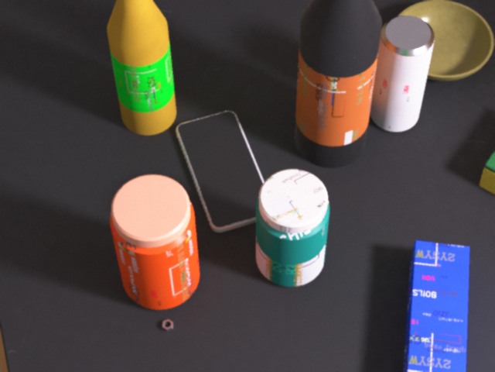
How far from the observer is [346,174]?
44.71 inches

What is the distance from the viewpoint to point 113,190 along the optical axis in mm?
1127

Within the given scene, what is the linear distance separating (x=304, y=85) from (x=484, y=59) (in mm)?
252

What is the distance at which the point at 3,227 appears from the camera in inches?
43.43

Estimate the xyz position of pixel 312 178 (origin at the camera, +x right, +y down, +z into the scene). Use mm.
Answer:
(60, -7, 994)

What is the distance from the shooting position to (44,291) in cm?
106.2

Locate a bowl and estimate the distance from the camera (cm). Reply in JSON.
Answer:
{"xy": [454, 39], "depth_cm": 123.3}

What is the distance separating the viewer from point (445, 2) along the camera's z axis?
1.230 m

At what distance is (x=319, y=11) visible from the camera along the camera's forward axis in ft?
3.202

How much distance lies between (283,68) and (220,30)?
0.092 m

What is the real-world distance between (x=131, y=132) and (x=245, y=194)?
0.150 meters

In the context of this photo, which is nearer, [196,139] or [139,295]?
[139,295]

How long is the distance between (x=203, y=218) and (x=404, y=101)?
240mm

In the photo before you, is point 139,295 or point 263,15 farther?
point 263,15

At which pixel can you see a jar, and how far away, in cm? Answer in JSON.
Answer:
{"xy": [155, 241], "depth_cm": 94.3}

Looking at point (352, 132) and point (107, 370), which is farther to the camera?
point (352, 132)

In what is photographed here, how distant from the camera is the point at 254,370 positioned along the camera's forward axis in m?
1.014

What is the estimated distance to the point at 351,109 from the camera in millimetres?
1060

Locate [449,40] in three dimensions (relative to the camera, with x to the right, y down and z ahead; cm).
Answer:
(23.1, -16.6, 123.2)
